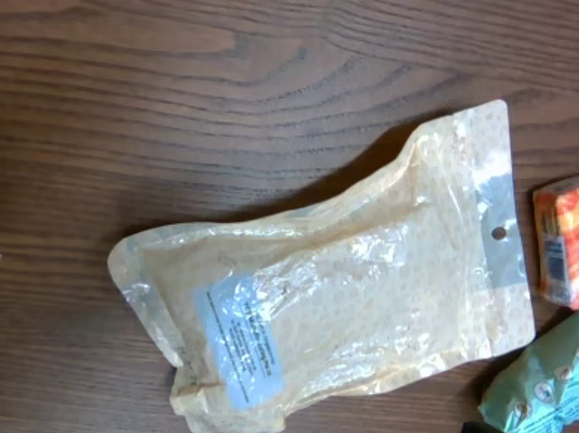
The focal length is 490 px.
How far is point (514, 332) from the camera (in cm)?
29.9
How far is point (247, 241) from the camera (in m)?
0.255
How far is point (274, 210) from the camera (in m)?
0.284
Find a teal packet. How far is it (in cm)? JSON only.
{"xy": [567, 381], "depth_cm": 29.0}
